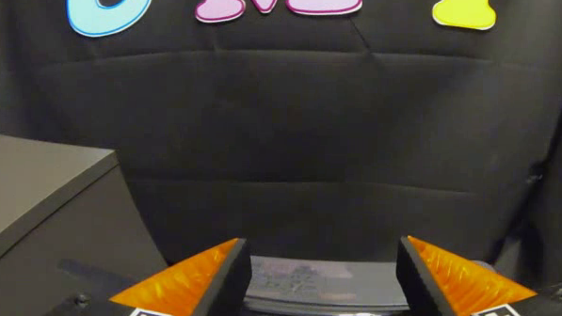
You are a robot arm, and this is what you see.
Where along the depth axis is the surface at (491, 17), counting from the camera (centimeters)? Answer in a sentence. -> Looking through the camera, the surface at (491, 17) is about 48.6 centimeters away.
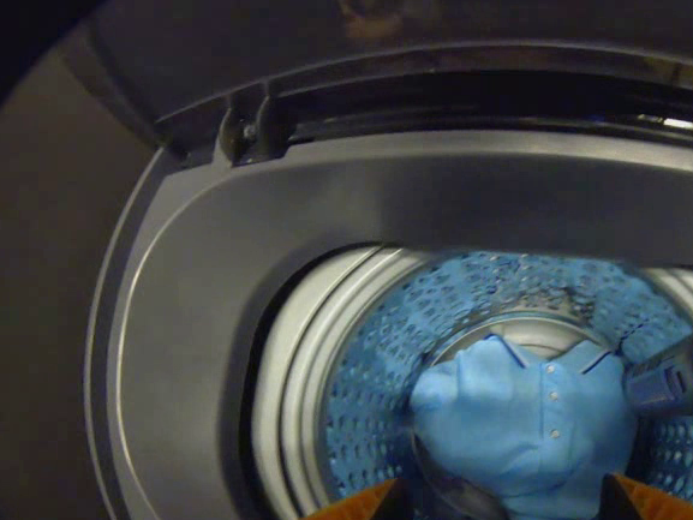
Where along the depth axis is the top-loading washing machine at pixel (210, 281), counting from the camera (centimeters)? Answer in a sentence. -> Looking through the camera, the top-loading washing machine at pixel (210, 281) is about 18.8 centimeters away.
